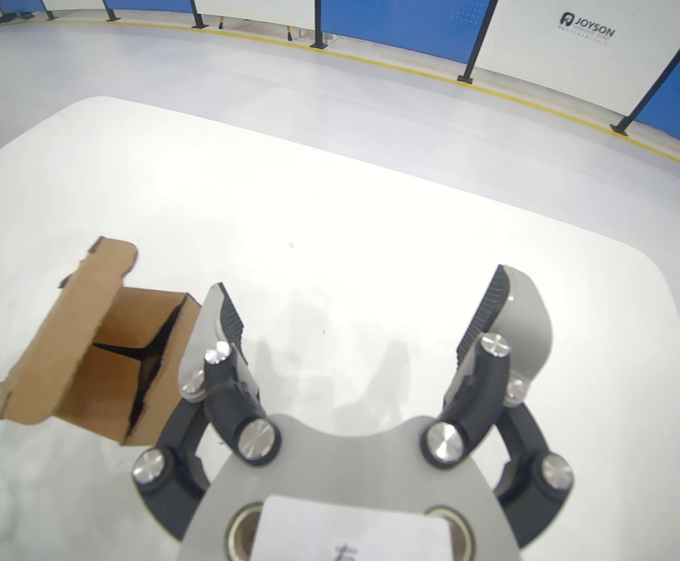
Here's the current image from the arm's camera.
depth of the spot at pixel (592,334)
Report lengths in metres.
Answer:
0.247 metres
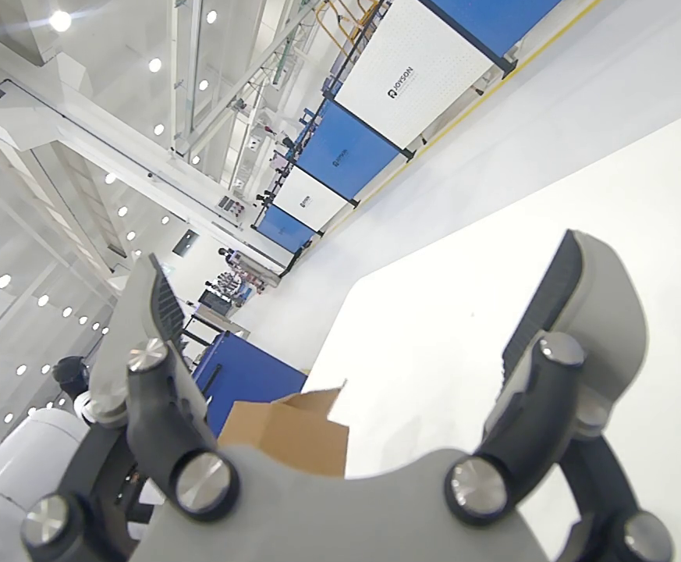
depth of the spot at pixel (397,33)
Report lengths in metres.
Answer:
2.869 metres
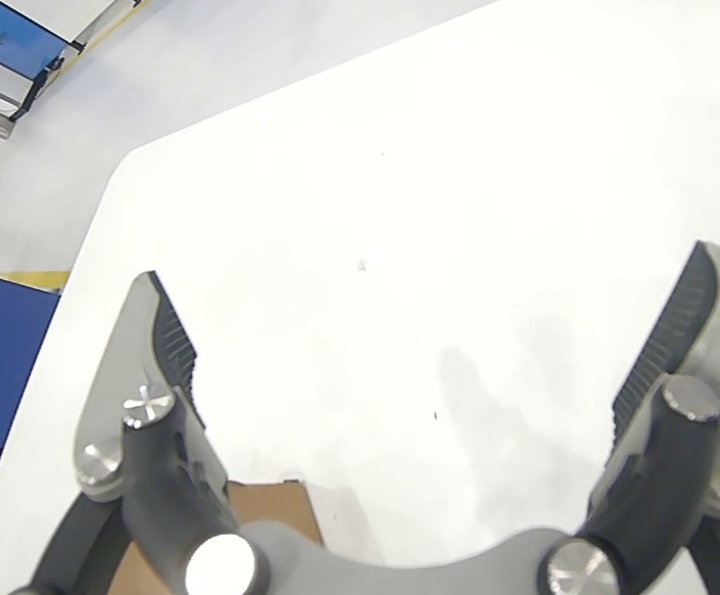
depth of the spot at pixel (230,15)
Report lengths in metres.
Answer:
2.421 metres
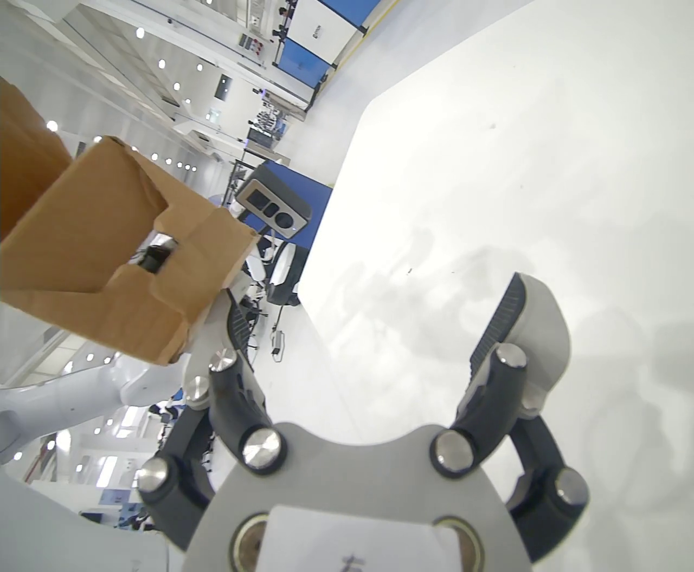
depth of the spot at pixel (119,30)
Report lengths in metres.
Answer:
3.243 metres
